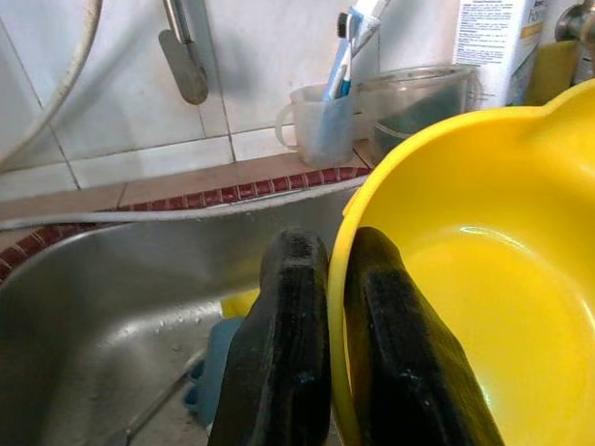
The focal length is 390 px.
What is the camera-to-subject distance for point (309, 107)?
414 millimetres

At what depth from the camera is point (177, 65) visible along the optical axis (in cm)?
35.1

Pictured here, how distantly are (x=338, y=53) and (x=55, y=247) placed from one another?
1.112 feet

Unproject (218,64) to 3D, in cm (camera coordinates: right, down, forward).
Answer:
(-8.7, -17.5, 42.5)

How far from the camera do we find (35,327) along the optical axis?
14.44 inches

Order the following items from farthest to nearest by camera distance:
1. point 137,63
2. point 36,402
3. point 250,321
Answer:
point 137,63, point 36,402, point 250,321

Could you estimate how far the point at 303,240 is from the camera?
0.281ft

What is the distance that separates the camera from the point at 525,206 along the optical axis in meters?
0.134

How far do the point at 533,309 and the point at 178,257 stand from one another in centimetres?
36.7

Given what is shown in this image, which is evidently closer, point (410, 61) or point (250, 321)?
point (250, 321)

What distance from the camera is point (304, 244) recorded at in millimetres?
84

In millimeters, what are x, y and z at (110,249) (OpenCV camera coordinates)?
(-198, 28, 411)

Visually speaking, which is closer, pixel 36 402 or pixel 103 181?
pixel 36 402

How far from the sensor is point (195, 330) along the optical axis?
1.501 feet

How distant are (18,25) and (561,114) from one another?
459 mm

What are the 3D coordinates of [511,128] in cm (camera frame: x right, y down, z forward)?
(6.0, -2.6, 10.6)

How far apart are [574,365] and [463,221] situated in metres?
0.062

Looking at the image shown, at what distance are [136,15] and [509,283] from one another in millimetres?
410

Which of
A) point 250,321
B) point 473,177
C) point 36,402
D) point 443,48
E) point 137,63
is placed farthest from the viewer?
point 443,48

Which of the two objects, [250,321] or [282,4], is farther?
[282,4]

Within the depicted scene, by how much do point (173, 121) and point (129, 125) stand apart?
0.158 ft

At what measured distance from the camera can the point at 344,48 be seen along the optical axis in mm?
365

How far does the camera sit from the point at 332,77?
39.6 cm
